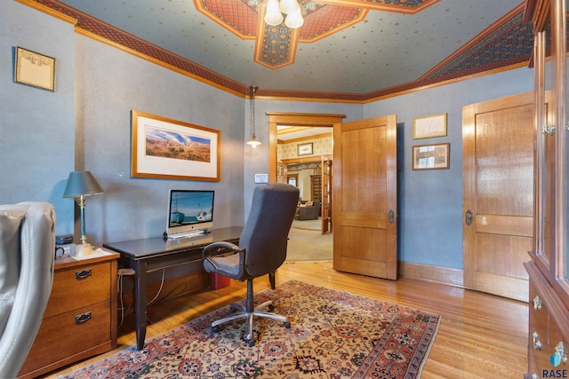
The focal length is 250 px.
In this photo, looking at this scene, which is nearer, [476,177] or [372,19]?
[372,19]

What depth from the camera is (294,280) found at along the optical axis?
10.6ft

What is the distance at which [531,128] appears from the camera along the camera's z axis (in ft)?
8.45

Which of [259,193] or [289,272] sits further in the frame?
[289,272]

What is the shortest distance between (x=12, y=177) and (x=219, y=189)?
1.87 metres

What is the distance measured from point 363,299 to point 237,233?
1531 millimetres

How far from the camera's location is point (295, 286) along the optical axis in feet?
9.95

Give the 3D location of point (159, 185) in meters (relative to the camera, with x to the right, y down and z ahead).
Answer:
(-1.35, -0.05, 2.66)

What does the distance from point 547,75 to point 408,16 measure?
1.37 meters

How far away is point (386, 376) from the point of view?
154 centimetres

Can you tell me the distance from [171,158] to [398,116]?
123 inches

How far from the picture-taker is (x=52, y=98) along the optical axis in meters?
1.90

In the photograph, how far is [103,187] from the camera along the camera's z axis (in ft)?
7.41

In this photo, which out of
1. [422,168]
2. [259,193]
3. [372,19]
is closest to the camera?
[259,193]

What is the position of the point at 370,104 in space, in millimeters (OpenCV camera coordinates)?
(1333, -1327, 3836)

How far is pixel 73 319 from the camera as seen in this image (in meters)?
1.65

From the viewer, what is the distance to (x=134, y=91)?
8.07 feet

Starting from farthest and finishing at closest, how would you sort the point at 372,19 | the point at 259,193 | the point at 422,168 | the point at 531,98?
the point at 422,168
the point at 531,98
the point at 372,19
the point at 259,193

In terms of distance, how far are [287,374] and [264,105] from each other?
3246mm

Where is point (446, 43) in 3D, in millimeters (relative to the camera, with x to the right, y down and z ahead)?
(1641, -1475, 2496)

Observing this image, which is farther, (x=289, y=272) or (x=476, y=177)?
(x=289, y=272)

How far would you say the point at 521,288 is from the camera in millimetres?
2594

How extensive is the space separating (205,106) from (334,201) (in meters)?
2.23
